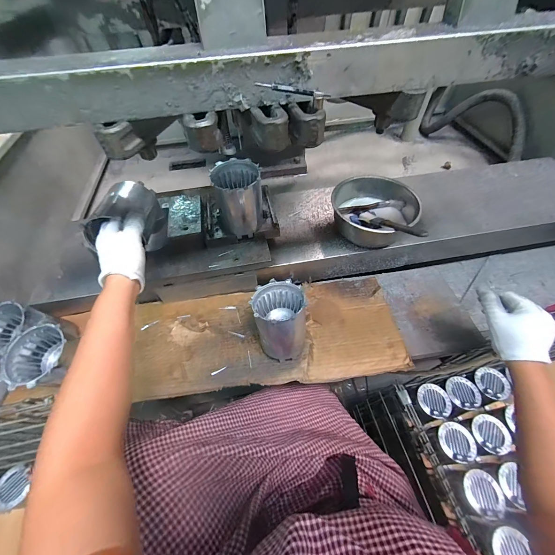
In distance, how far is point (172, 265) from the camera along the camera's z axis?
0.53 m

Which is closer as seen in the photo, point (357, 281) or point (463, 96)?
point (357, 281)

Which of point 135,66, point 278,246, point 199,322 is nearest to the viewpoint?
point 135,66

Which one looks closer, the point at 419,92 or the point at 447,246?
the point at 419,92

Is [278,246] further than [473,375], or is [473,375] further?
[473,375]

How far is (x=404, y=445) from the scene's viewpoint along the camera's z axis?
0.74 m

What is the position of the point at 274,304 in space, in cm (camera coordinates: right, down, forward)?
(-0.5, 5.0, 50.1)

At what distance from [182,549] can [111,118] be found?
487 mm

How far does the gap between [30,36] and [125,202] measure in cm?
26.7

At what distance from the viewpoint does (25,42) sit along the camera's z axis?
15.50 inches

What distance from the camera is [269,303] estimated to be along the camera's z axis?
1.629 feet

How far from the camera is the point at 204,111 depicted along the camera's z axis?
0.808 ft

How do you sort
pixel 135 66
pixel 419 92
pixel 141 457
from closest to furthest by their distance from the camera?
1. pixel 135 66
2. pixel 419 92
3. pixel 141 457

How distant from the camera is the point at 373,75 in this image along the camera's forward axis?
9.76 inches

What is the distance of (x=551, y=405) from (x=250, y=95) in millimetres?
541

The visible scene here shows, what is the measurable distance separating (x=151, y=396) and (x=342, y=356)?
35.1cm

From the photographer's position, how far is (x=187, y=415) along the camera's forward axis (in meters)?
1.11

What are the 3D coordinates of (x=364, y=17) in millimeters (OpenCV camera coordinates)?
(109, -326, 327)

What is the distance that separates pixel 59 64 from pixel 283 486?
613 mm

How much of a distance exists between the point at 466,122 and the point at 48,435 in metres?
1.48

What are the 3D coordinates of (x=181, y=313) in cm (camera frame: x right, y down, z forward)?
(-20.9, 7.8, 56.8)

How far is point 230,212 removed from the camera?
0.51 meters

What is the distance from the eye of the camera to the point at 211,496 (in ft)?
1.21
